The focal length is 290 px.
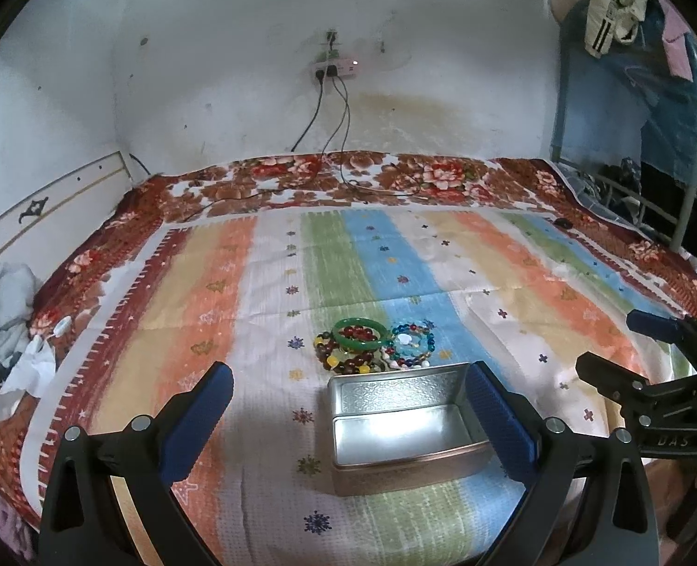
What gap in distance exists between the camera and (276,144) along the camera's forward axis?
1.061 metres

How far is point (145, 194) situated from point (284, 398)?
1007 mm

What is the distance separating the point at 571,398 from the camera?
0.866 feet

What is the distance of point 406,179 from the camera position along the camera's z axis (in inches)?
38.89

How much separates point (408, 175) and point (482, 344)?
2.622ft

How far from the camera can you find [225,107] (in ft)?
3.058

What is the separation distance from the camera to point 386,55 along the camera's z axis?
2.906ft

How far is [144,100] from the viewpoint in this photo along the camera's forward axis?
0.814m

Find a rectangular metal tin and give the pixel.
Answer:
[407, 425]

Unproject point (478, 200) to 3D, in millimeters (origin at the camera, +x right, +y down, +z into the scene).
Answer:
(469, -299, 927)

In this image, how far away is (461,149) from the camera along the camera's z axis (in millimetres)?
1148

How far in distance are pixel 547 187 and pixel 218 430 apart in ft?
4.639

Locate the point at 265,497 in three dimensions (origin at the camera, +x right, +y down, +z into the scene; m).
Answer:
(-0.074, 0.191, 0.194)

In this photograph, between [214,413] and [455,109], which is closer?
[214,413]

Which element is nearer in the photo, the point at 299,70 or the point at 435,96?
the point at 299,70

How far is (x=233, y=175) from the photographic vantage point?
991 mm

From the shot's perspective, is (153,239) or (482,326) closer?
(482,326)

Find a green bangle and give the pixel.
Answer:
[361, 335]

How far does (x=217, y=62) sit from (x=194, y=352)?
1139 mm
